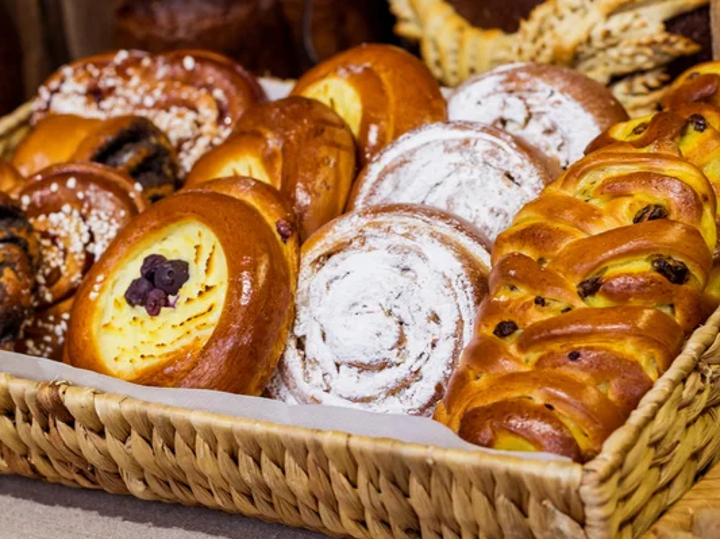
The sweet bun @ (156,93) vs the braided bread loaf @ (586,303), which is nearer the lens?
The braided bread loaf.
How far away does the pastry with white icing @ (384,310) sit from the point where this was shot?
Roughly 742 mm.
Please report the distance between the lens and the spot at (662,189).
Roughly 668 mm.
Relative to the camera, is the spot at (312,188) farther off than the spot at (154,464)? Write 1 for yes and 0 for no.
1
How far away from the viewer does the spot at (85,222) sit?
Roughly 861 mm.
Using depth, how far is the pastry with white icing @ (384,310) from the sweet bun @ (156,93)?
Roughly 305 mm.
